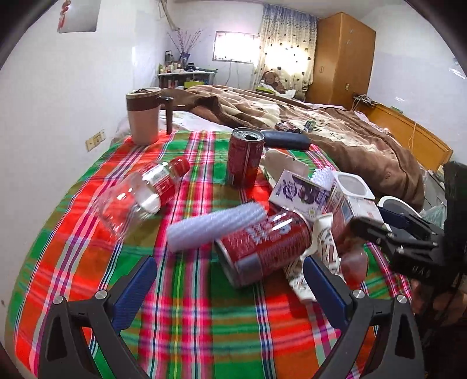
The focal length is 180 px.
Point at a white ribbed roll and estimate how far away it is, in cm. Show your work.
Location: (216, 224)
Edges: (166, 239), (267, 213)
Size in the image = √((267 - 166)² + (239 - 213)²) = 104 px
Physical size ≈ 11.3 cm
Distance = focal length · physical size / size in the image = 180 · 11.3 / 104 = 19.6 cm
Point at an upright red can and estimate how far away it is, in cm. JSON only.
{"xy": [244, 157], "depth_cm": 24.5}
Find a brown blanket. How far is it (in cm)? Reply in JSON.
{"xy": [336, 131], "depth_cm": 96.6}
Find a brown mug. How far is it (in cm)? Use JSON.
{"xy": [144, 119], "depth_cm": 34.0}
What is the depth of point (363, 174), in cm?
64.4
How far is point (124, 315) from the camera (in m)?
0.060
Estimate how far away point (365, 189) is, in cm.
21.6
